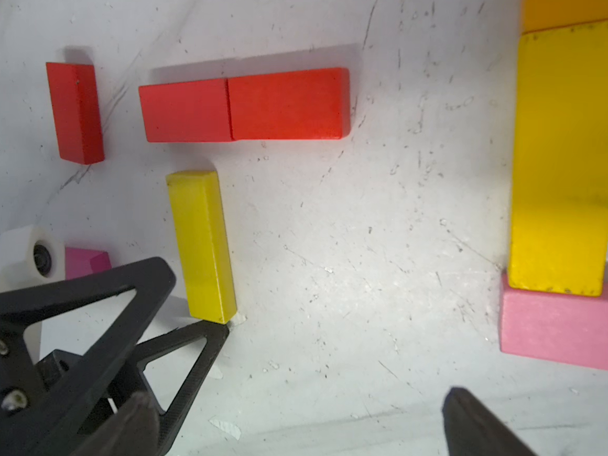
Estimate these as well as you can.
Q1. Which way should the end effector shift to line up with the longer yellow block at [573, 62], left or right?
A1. Should be right.

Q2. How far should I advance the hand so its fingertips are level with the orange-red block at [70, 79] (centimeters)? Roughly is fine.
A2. Around 17 centimeters forward.

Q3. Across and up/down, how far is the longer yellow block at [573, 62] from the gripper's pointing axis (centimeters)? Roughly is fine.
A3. Aligning the claw with the longer yellow block at [573, 62] in the end effector's frame takes 9 centimeters to the right and 8 centimeters up.

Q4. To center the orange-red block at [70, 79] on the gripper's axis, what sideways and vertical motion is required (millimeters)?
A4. The alignment correction needed for the orange-red block at [70, 79] in gripper coordinates is 145 millimeters to the left and 57 millimeters up.

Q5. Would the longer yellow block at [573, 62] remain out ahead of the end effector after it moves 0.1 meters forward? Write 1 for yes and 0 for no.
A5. 0

